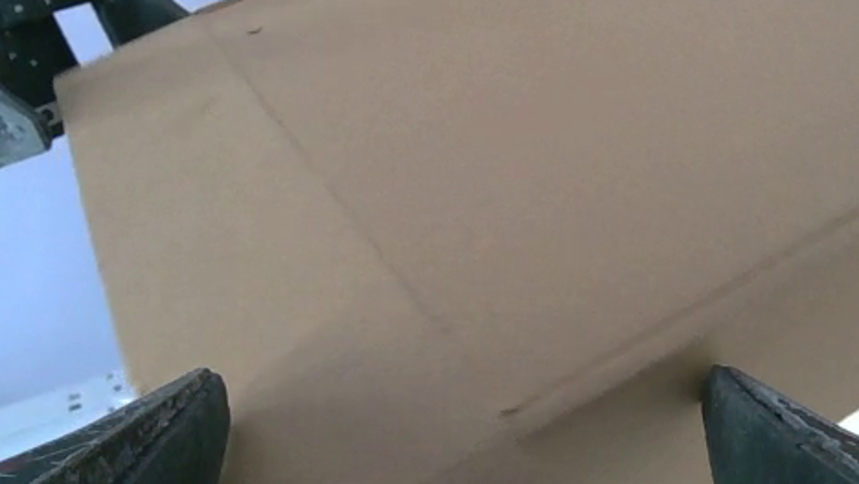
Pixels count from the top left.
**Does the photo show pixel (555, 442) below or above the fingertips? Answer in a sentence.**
Pixel (555, 442) appears below the fingertips in the photo.

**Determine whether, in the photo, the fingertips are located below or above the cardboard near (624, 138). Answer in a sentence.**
In the photo, the fingertips are below the cardboard near (624, 138).

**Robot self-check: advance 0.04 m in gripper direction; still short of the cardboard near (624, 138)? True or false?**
true

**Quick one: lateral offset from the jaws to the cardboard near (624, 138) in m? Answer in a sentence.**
The left/right gap between the gripper fingers and the cardboard near (624, 138) measures 0.04 m to the right.

